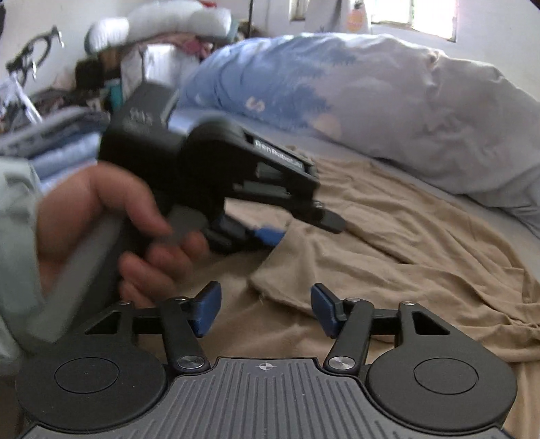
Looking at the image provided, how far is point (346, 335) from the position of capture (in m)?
0.070

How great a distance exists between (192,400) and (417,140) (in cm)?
52.7

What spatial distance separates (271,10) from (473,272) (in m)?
1.628

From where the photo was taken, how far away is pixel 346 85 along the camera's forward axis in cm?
48.9

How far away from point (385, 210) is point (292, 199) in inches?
8.51

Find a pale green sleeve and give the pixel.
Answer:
[13,236]

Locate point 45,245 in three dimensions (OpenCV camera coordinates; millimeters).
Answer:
(-122, 13, 100)

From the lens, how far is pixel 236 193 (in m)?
0.152

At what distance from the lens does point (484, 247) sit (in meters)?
0.257

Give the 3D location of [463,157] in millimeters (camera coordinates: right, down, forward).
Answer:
(374, -123, 388)

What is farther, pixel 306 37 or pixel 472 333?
pixel 306 37

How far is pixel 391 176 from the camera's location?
42.2cm

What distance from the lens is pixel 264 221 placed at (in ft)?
0.908

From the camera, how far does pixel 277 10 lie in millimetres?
1145

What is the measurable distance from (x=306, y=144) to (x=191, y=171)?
0.437 meters

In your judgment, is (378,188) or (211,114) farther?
(211,114)

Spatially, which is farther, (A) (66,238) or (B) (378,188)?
(B) (378,188)

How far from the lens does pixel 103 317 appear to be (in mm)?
71
